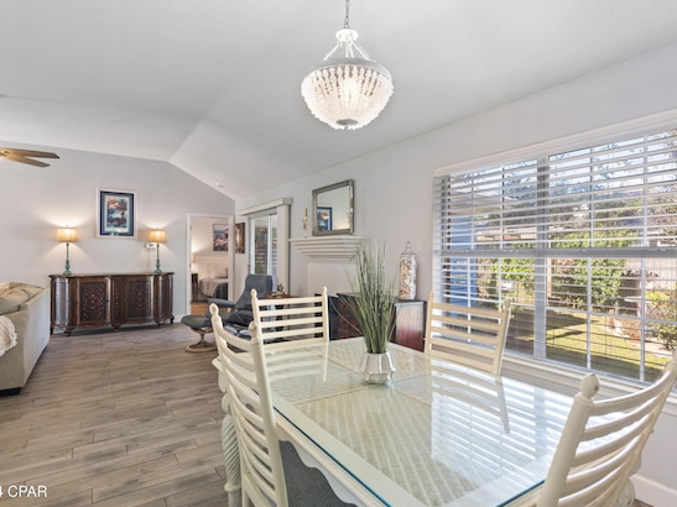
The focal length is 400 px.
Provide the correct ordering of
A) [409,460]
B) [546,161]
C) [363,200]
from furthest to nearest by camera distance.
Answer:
[363,200] → [546,161] → [409,460]

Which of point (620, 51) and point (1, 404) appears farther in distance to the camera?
point (1, 404)

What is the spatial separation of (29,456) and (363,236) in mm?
2985

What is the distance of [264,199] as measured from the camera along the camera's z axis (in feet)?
21.2

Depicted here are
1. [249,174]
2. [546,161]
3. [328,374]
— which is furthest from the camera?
[249,174]

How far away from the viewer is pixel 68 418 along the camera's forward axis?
299cm

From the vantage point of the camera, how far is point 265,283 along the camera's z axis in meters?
5.42

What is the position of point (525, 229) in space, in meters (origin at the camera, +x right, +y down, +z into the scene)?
(1.25, -0.16, 2.58)

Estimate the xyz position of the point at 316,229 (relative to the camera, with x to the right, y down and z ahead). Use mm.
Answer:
(-268, -301, 4928)

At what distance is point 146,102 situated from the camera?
409 centimetres

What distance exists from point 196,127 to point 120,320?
10.6ft

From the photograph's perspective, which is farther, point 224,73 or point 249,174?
point 249,174

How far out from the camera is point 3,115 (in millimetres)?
4664

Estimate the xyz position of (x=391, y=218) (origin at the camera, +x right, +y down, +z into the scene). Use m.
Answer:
(0.50, -0.33, 3.67)

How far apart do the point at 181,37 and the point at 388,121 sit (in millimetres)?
1662

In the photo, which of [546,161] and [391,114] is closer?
[546,161]

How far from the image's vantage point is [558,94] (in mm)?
2343

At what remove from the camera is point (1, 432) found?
2.77 meters

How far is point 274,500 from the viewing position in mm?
1215

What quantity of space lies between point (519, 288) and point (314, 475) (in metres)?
1.89

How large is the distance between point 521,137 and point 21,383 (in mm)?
4399

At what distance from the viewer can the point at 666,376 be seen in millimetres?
902

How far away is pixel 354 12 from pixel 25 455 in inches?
131
